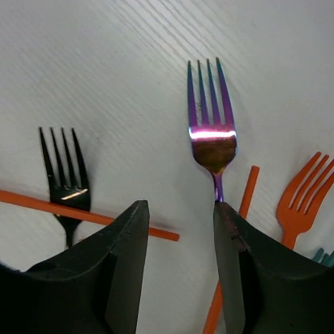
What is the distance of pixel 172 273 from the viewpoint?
19.0cm

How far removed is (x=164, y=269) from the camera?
0.190 meters

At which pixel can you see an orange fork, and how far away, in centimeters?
(304, 193), 18.0 centimeters

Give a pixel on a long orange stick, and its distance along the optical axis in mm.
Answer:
(20, 201), 184 mm

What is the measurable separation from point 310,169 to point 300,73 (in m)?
0.054

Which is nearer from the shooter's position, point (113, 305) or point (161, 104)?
point (113, 305)

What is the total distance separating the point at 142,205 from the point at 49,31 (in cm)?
11.0

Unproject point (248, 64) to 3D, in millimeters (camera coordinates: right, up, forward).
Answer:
(45, 56, 172)

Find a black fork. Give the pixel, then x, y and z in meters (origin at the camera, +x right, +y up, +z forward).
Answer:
(70,196), at (-0.055, -0.017, 0.184)

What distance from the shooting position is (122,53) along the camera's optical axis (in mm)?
174

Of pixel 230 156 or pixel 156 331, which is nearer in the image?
pixel 230 156

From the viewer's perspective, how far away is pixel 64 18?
17.2 centimetres

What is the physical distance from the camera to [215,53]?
172mm

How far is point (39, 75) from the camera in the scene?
177 mm

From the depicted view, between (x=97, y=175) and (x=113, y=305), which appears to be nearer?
(x=113, y=305)

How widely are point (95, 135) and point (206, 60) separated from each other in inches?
2.92

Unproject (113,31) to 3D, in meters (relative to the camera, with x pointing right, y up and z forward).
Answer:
(-0.029, 0.073, 0.173)

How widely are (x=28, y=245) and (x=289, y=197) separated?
0.155 m

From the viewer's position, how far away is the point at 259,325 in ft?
0.201

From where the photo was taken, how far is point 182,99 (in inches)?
6.93

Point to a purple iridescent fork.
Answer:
(211,124)
